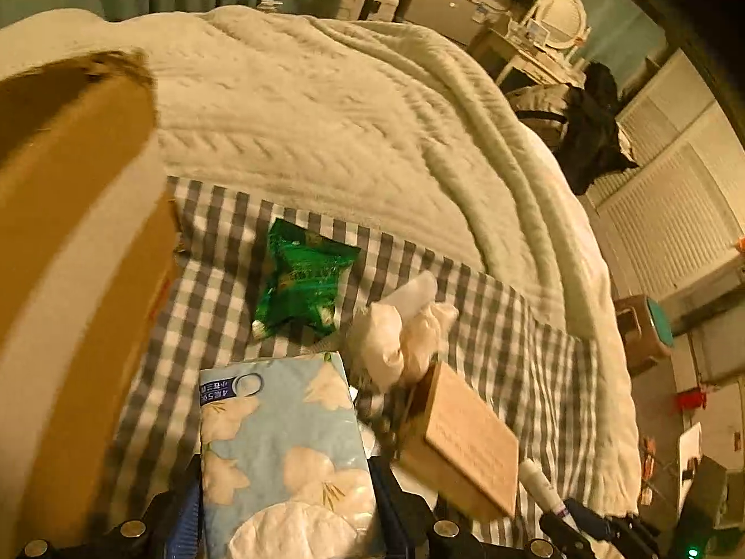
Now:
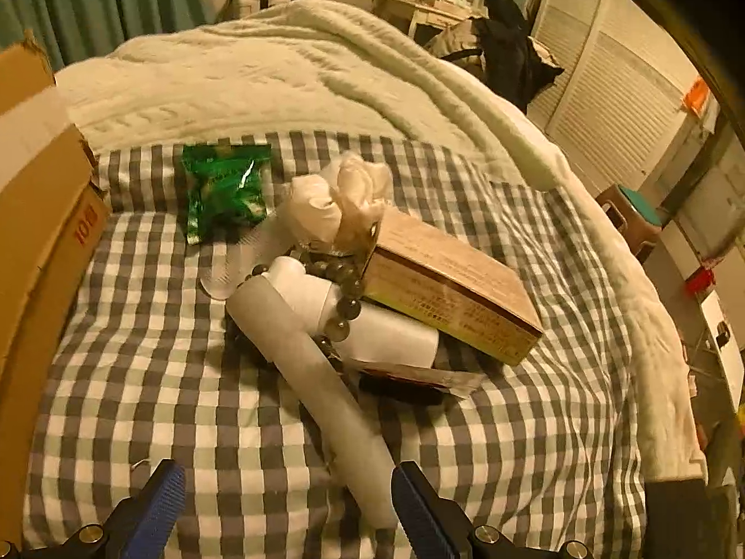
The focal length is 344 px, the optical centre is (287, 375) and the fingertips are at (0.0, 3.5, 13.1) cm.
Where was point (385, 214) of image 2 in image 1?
[439, 381]
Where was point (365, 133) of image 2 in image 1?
[450, 256]
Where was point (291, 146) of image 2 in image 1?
[378, 252]
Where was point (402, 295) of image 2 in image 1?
[425, 467]
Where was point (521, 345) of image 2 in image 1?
[491, 516]
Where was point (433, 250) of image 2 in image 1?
[463, 436]
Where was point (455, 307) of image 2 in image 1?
[459, 487]
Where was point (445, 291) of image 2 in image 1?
[458, 477]
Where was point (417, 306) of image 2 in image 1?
[432, 475]
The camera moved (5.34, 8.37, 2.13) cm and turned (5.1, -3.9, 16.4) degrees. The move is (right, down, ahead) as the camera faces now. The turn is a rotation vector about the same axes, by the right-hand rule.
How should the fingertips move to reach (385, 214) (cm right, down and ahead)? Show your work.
Same point in image 1: (439, 381)
Lens distortion: too large to triangulate
Depth ≈ 17.6 cm
Right of the camera ≈ 5.6 cm
Down from the camera ≈ -9.2 cm
From the fingertips = (right, down, depth) - fingertips = (5.6, -9.2, 17.6) - (0.0, 3.5, 13.1) = (5.6, -12.7, 4.5) cm
Between the fingers? no
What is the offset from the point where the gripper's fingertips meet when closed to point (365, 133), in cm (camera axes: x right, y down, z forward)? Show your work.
Same point in image 1: (450, 256)
Lens distortion: too large to triangulate
Depth ≈ 22.6 cm
Right of the camera ≈ 6.4 cm
Down from the camera ≈ -19.8 cm
From the fingertips = (right, down, depth) - fingertips = (6.4, -19.8, 22.6) - (0.0, 3.5, 13.1) = (6.4, -23.3, 9.5) cm
Between the fingers? no
